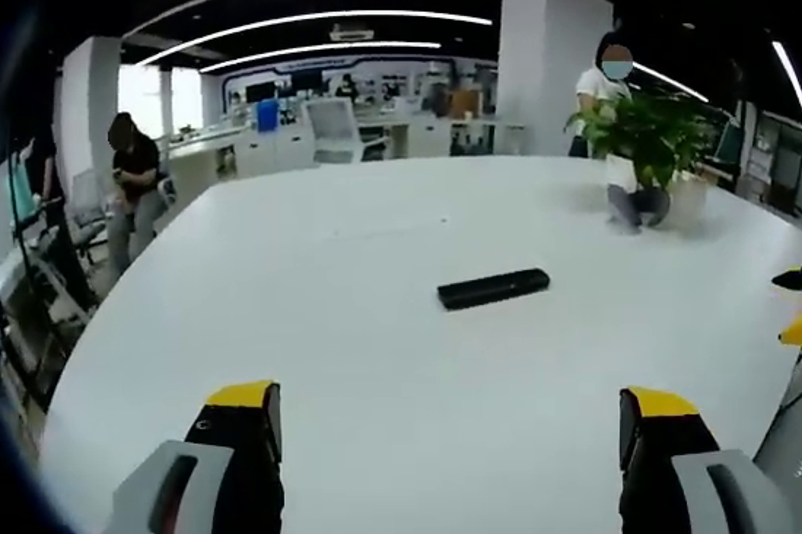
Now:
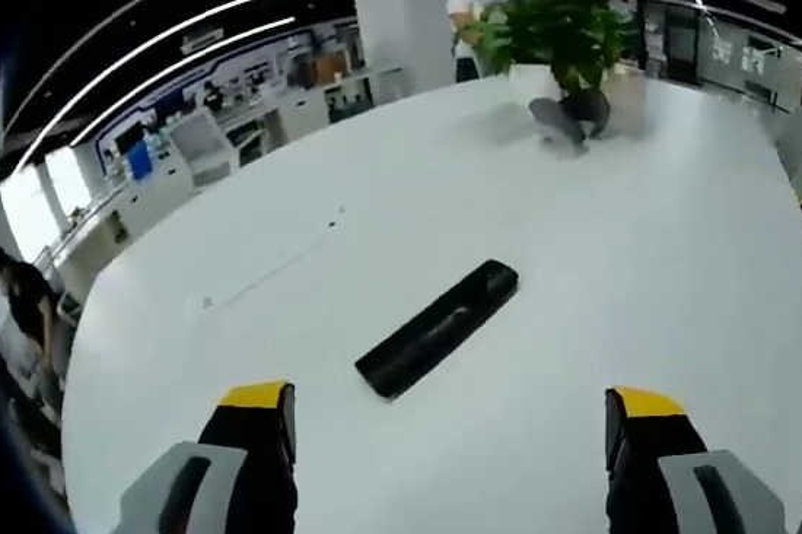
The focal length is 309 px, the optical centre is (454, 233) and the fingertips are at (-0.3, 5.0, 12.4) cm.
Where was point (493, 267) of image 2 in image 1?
[538, 273]
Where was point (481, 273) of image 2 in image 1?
[530, 273]
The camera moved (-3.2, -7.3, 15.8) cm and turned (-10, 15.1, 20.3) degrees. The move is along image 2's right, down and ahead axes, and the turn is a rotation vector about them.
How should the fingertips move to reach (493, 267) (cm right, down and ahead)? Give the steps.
Same point in image 1: (538, 273)
Lens distortion: small
Corrected for the turn = (538, 273) rotated by (10, -15.1, -20.3) degrees = (455, 203)
Shift in y = 203 - 267 = -64 px
Pixels from centre = 203 - 233 = -30 px
Depth = (focal length × move down - pixels from centre × move ahead) / shift = (309 × (-7.3) - (-30) × 15.8) / (-64) = (-2255.7 - (-474)) / (-64) = -1781.7 / (-64) = 27.8 cm
Right of the camera = (x - centre x) × depth / focal length = (493 - 454) × 27.8 / 309 = 3.5 cm
Down from the camera = (y - centre y) × depth / focal length = (267 - 233) × 27.8 / 309 = 3.1 cm
From the fingertips = (right, down, depth) - fingertips = (3.5, 3.1, 27.8) - (-0.3, 5.0, 12.4) = (3.8, -1.9, 15.4) cm
Between the fingers? no
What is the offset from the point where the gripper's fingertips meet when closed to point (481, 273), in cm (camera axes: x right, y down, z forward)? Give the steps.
Same point in image 1: (530, 273)
Lens distortion: small
Corrected for the turn = (530, 273) rotated by (10, -15.1, -20.3) degrees = (448, 205)
Shift in y = 205 - 273 = -68 px
Pixels from centre = 205 - 233 = -28 px
Depth = (focal length × move down - pixels from centre × move ahead) / shift = (309 × (-7.3) - (-28) × 15.8) / (-68) = (-2255.7 - (-442.4)) / (-68) = -1813.3 / (-68) = 26.7 cm
Right of the camera = (x - centre x) × depth / focal length = (481 - 454) × 26.7 / 309 = 2.3 cm
Down from the camera = (y - centre y) × depth / focal length = (273 - 233) × 26.7 / 309 = 3.5 cm
From the fingertips = (right, down, depth) - fingertips = (2.3, 3.5, 26.7) - (-0.3, 5.0, 12.4) = (2.6, -1.5, 14.3) cm
Between the fingers? no
